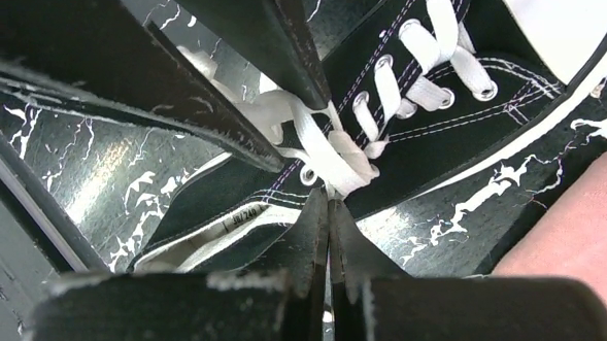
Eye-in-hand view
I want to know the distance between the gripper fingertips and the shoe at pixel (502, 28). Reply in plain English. 9.3 cm.
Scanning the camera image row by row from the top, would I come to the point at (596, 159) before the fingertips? Yes.
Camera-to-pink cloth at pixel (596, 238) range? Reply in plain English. About 16.6 cm.
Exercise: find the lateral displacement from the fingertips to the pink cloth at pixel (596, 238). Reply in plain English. Around 11.1 cm to the right.
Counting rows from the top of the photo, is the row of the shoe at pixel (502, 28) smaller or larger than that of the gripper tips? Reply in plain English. The row number is smaller for the shoe at pixel (502, 28).
